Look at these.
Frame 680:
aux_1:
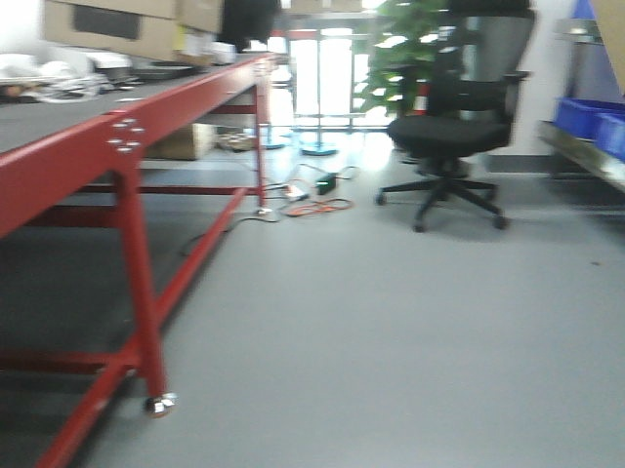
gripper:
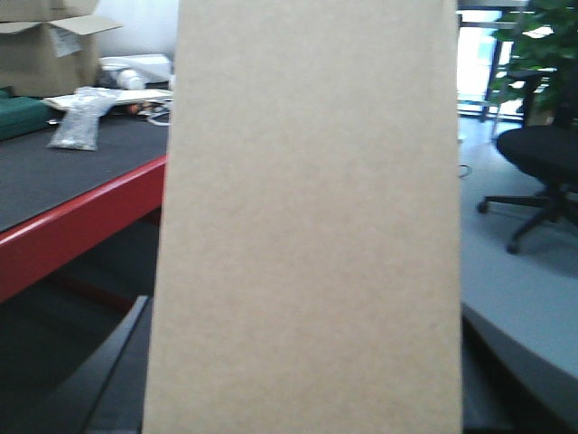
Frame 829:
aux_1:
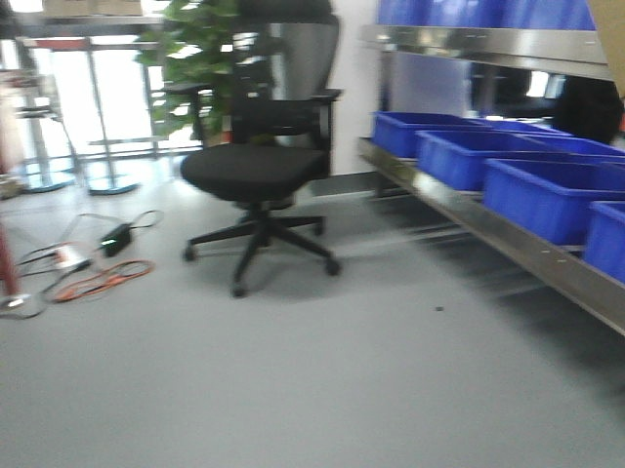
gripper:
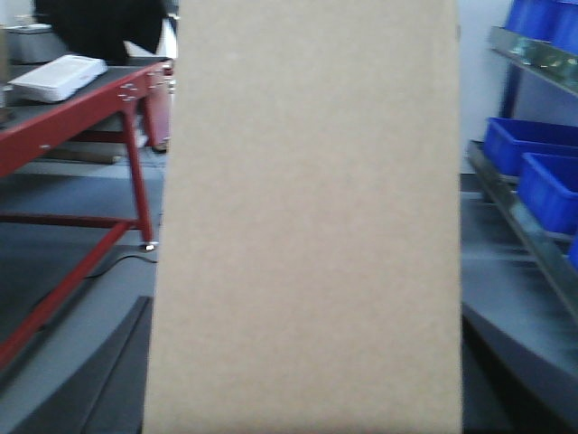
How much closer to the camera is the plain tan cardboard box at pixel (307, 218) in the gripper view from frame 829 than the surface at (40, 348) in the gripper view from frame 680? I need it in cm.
120.3

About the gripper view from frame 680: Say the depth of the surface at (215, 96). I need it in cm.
7.9

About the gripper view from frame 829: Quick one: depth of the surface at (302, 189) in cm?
7.8

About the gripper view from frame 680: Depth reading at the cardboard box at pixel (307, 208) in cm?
7.6

